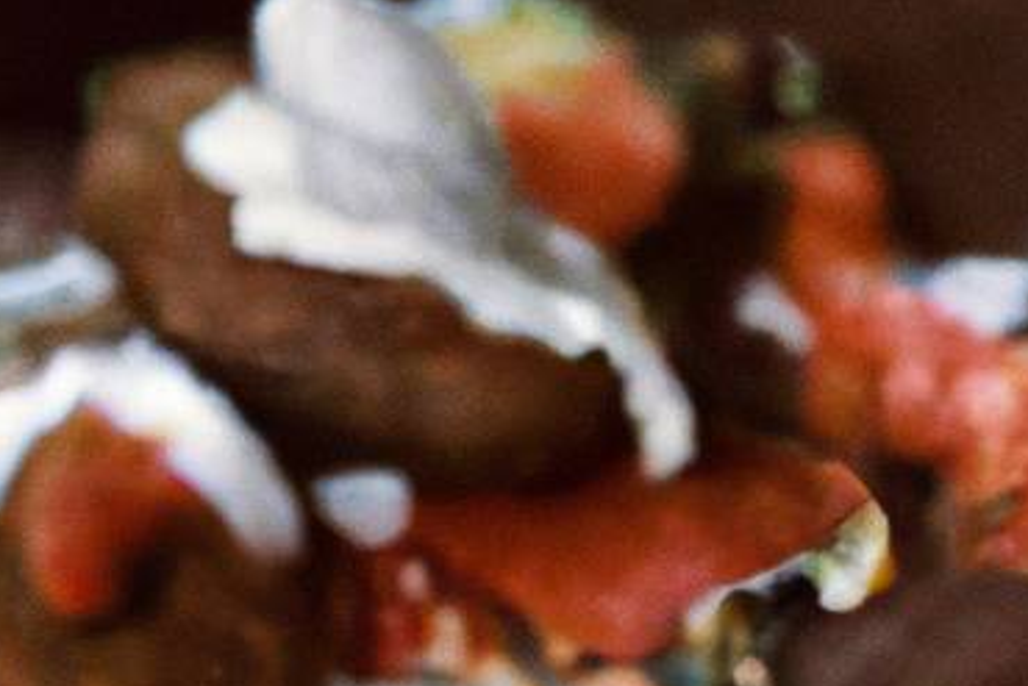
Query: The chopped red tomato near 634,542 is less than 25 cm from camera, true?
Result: nope
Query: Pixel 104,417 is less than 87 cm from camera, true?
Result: yep
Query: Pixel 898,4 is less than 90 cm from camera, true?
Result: yep
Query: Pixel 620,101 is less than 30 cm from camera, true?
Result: nope
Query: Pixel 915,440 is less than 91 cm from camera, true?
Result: yep
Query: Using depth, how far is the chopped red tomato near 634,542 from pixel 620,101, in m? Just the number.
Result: 0.062
